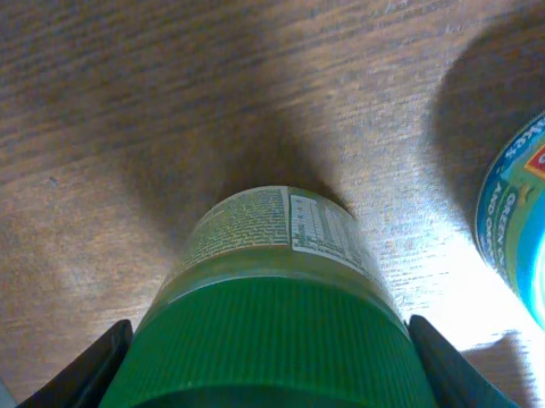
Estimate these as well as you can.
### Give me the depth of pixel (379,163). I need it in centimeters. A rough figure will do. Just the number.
12

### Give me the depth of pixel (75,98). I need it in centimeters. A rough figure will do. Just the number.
13

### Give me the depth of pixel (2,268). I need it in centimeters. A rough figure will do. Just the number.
16

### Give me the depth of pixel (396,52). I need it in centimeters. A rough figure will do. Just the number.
11

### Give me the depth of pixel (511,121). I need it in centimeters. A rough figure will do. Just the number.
11

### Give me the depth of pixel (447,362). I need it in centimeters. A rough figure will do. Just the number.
7

